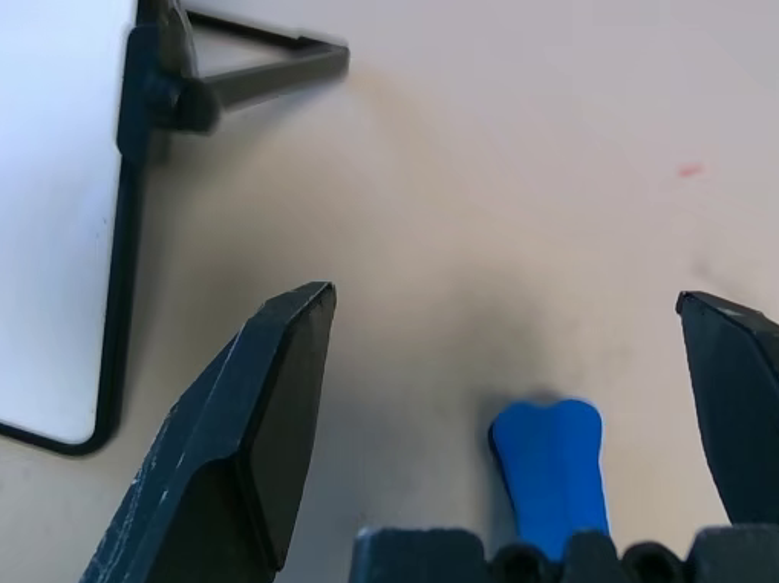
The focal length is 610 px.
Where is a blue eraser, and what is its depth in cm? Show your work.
Position in the image: (547, 446)
Opposite edges: (505, 483), (600, 476)
Apparent size = sqrt((600 - 505)^2 + (483 - 476)^2) = 95 px
Physical size: about 2.5 cm
Depth = focal length * physical size / apparent size = 610 * 2.5 / 95 = 16.1 cm
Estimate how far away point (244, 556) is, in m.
0.081
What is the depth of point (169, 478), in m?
0.069
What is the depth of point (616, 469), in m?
0.158
